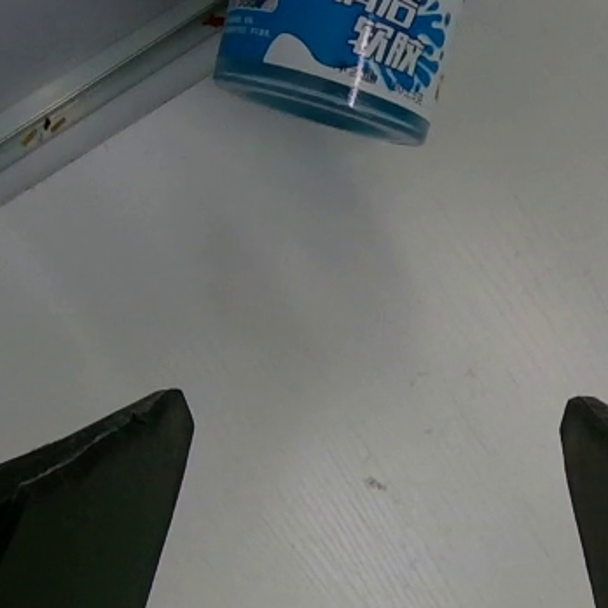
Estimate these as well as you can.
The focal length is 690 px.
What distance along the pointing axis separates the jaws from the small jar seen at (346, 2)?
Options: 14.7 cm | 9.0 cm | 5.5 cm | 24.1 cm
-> 9.0 cm
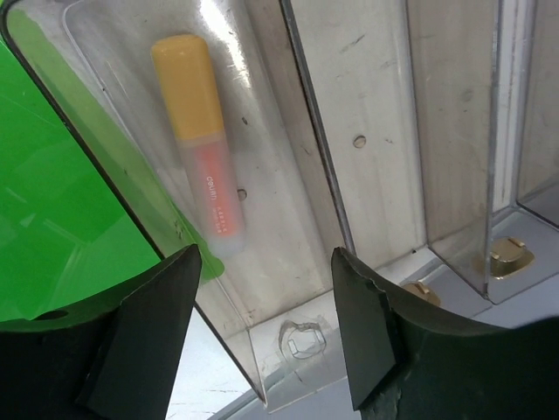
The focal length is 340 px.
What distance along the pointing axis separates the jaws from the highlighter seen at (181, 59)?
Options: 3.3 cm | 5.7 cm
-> 5.7 cm
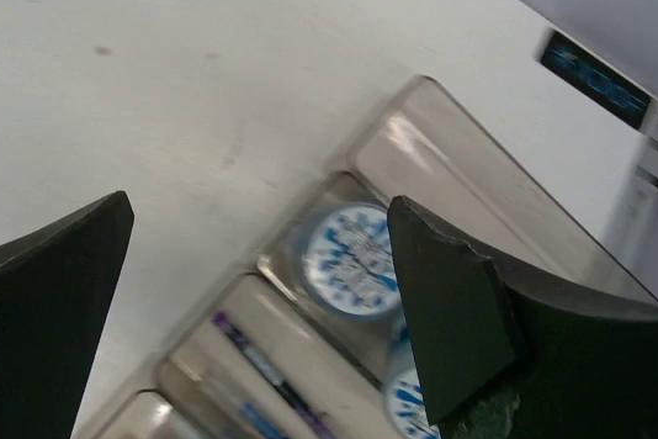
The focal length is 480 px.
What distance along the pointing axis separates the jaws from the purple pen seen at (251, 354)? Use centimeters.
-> 1.5 cm
